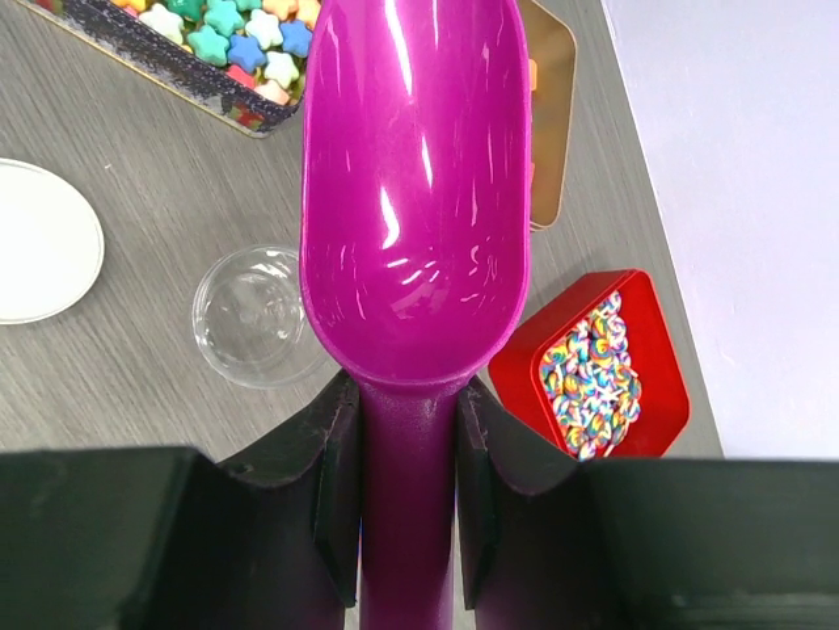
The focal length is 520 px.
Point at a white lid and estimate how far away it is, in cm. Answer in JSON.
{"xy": [50, 230], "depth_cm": 27.6}
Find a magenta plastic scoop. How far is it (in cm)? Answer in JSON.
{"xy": [414, 252], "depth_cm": 12.4}
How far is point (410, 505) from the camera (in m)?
0.117
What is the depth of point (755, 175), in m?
0.516
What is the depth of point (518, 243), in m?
0.119
